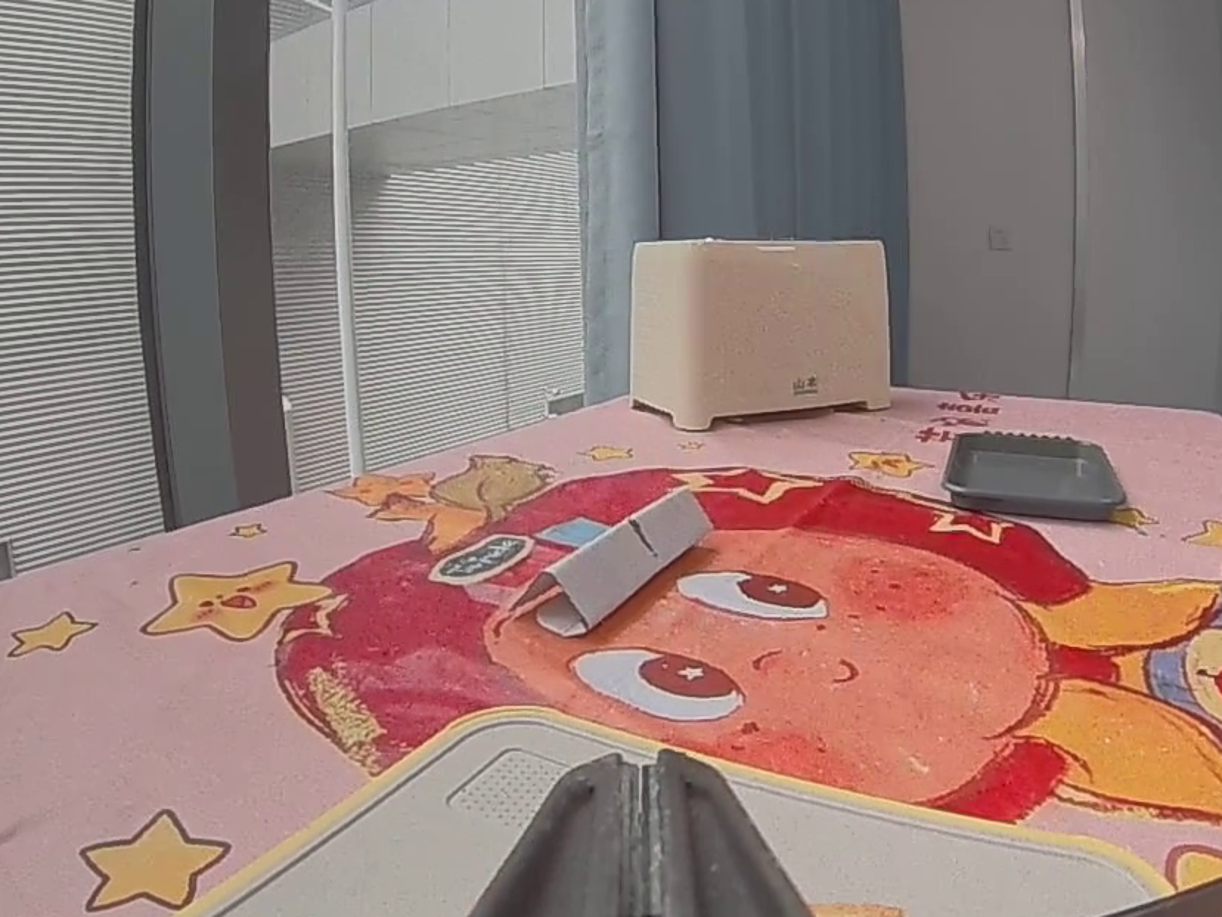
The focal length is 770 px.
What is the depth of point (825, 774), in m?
0.197
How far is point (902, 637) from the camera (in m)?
0.272
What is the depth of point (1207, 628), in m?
0.254
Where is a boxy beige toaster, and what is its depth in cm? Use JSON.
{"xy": [738, 324], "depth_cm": 64.9}
